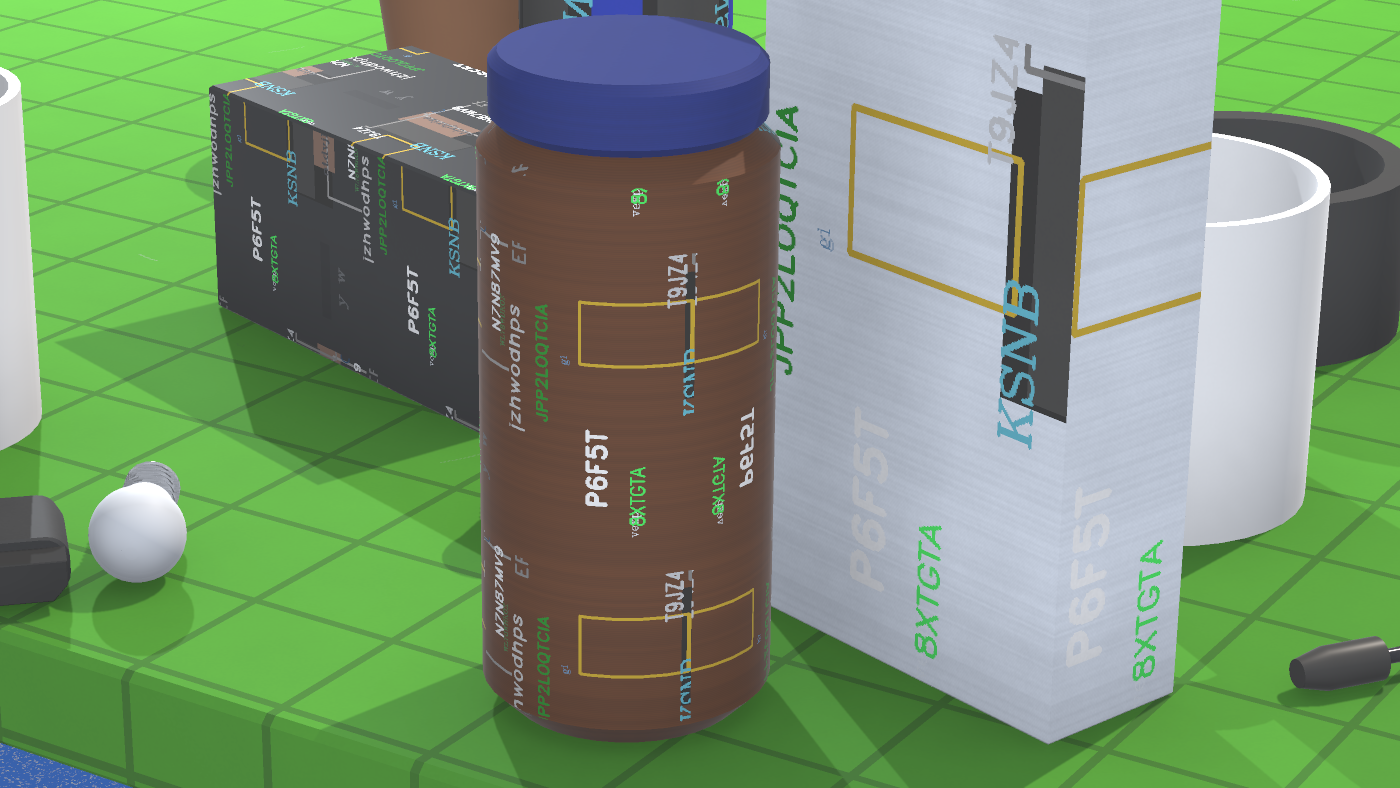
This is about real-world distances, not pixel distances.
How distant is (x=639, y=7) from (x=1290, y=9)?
1.293 feet

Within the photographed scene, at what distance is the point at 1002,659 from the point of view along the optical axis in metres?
0.714

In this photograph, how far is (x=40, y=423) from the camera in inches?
34.44

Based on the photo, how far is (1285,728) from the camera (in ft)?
2.357

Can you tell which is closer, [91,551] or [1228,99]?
[91,551]

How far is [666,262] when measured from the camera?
26.13 inches

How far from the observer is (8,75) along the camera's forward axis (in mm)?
857

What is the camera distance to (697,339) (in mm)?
672

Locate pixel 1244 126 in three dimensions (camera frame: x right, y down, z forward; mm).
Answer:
(162, -80, 983)

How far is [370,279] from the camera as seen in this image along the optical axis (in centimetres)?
89.4

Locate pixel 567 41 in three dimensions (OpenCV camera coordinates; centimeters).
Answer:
(-2.7, -7.3, 68.4)

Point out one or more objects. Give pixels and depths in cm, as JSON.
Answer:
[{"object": "jar", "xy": [627, 373], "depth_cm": 67.1}]

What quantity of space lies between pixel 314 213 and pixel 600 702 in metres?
0.254

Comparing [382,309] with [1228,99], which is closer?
[382,309]

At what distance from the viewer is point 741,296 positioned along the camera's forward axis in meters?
0.677

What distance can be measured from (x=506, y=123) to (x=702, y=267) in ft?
0.161

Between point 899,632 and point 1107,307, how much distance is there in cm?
10.0

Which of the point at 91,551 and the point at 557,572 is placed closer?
the point at 557,572
